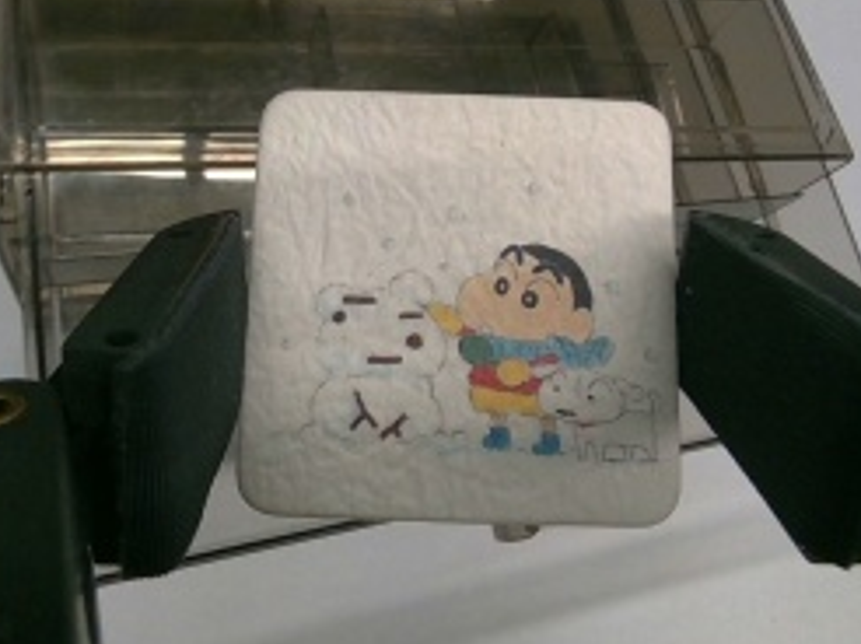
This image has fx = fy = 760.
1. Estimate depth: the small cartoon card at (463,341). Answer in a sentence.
From the viewpoint of this photo, the small cartoon card at (463,341) is 3.5 inches away.
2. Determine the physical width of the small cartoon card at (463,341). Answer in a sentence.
The small cartoon card at (463,341) is approximately 2.0 inches in width.
